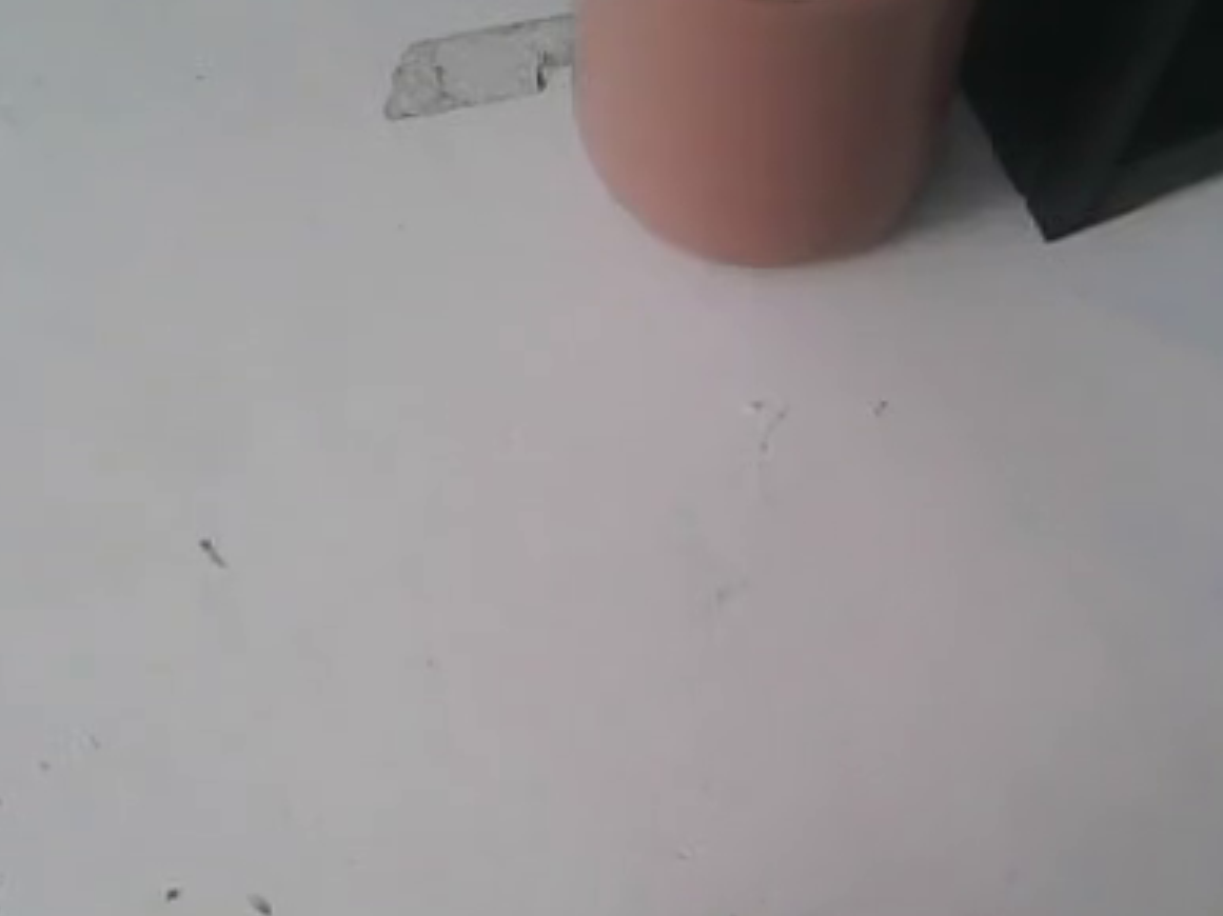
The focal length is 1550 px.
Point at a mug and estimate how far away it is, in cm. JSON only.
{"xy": [763, 86], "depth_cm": 28.8}
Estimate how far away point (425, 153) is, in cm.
36.0
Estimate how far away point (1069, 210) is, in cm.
35.7
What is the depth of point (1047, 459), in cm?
34.5
